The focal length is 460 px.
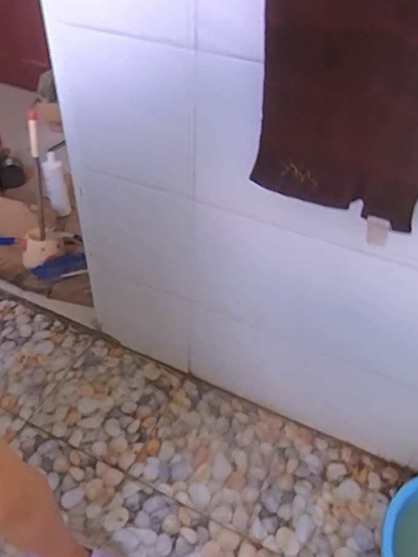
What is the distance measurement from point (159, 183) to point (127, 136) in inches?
4.68

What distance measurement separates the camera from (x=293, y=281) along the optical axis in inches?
40.18

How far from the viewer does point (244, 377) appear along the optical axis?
1.274m

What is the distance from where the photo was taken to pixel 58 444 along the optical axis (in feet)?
4.113

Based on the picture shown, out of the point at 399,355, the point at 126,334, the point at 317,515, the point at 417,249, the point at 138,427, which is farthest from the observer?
the point at 126,334

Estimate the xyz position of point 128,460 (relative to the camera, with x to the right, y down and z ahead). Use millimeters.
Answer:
(-205, 460, 1215)

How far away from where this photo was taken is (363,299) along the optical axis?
3.160 feet

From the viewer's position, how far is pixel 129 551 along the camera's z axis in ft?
3.518

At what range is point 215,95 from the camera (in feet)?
2.527

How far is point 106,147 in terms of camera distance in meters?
0.983

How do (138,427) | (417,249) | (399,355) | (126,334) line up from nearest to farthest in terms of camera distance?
(417,249) → (399,355) → (138,427) → (126,334)

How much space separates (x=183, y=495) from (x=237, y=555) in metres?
0.175

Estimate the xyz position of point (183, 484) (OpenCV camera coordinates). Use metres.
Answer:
(-0.059, 0.486, 1.134)

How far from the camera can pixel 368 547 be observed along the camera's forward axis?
1.085 m

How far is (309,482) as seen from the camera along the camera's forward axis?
1181 mm

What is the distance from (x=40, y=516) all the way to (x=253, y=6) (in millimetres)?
820

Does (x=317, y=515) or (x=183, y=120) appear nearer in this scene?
(x=183, y=120)

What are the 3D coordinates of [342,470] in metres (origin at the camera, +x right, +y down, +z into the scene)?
(0.339, 0.484, 1.204)

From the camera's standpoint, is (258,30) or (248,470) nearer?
(258,30)

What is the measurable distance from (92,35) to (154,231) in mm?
445

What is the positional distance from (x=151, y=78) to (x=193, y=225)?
12.96 inches

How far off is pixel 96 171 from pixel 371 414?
2.871 feet

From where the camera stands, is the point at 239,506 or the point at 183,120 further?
the point at 239,506
